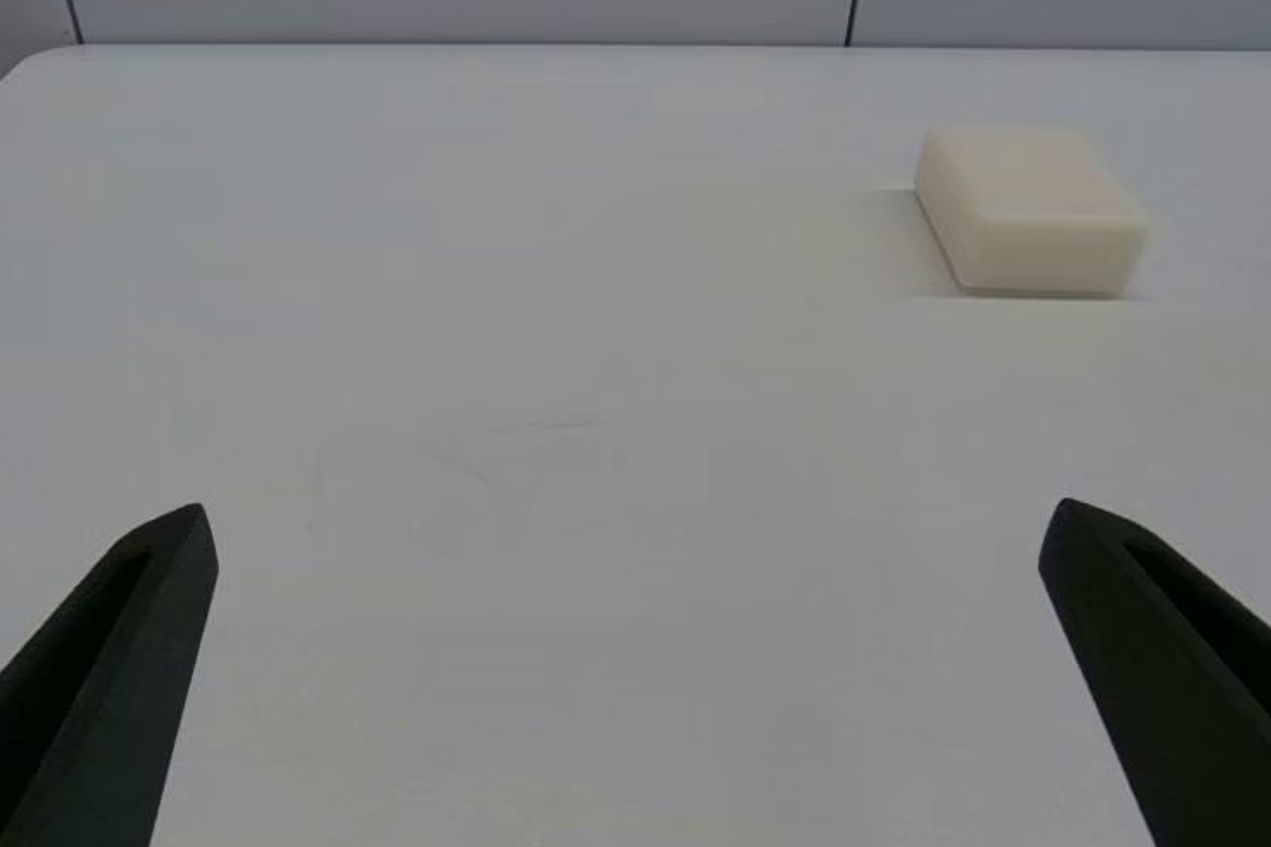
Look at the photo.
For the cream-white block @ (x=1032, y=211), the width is 3.0 inches.
